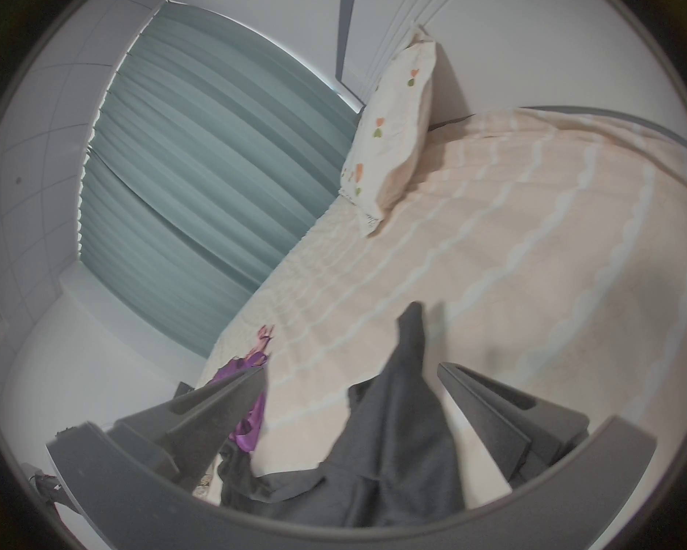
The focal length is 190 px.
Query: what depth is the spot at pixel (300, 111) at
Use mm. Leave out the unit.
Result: 990
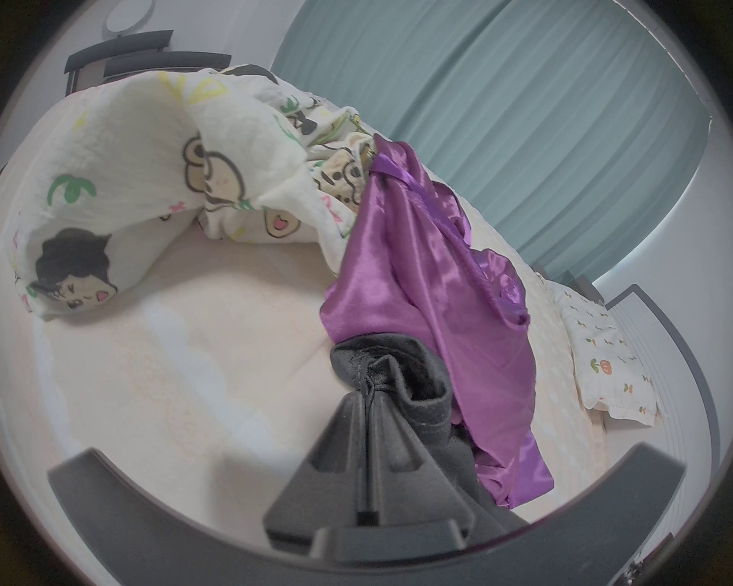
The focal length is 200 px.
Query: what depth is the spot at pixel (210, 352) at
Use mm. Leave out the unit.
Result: 74
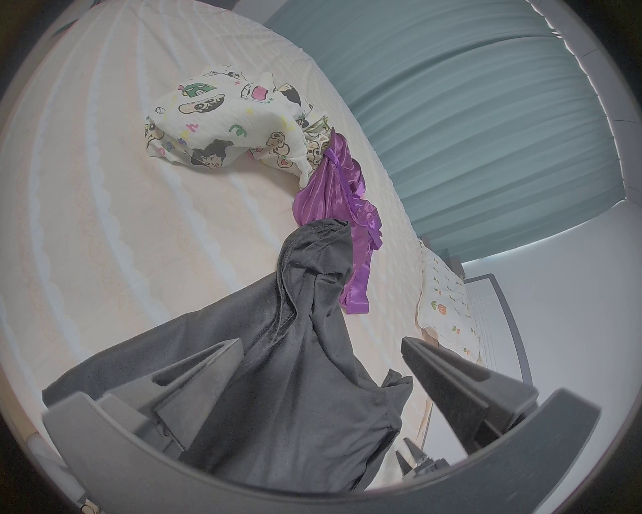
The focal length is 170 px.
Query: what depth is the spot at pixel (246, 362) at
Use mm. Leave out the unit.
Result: 147
